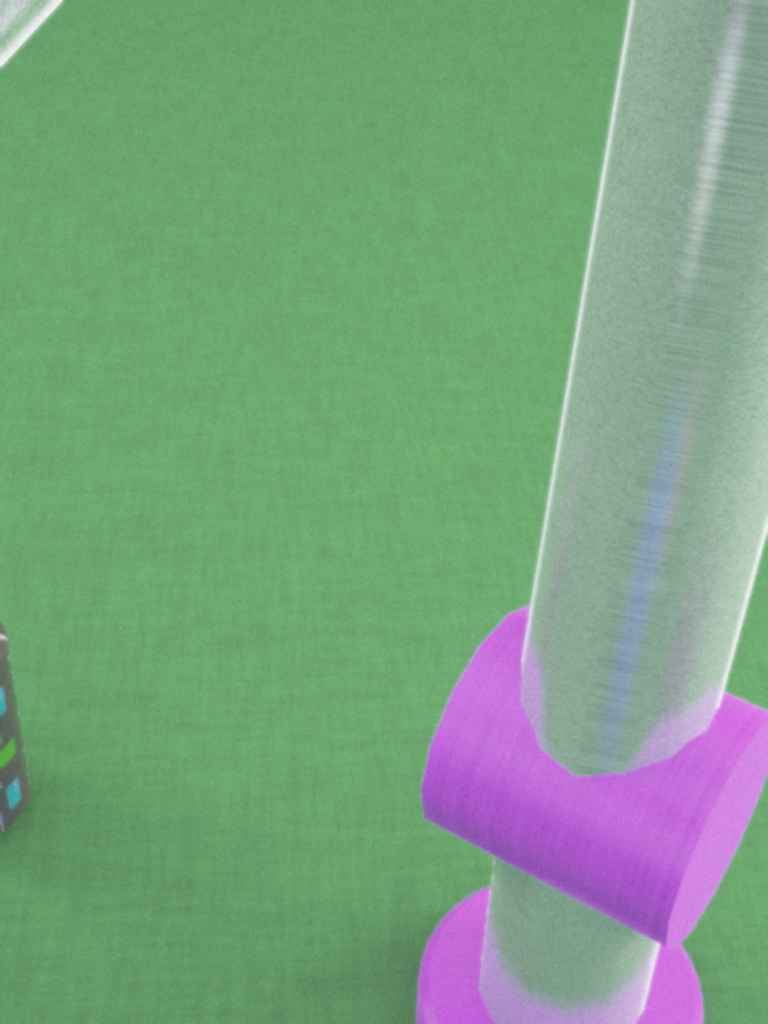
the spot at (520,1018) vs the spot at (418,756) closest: spot at (520,1018)
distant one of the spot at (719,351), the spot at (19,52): spot at (19,52)
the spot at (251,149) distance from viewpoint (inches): 55
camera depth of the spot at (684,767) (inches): 21
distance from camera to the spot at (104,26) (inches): 63
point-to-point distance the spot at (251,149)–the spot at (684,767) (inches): 39
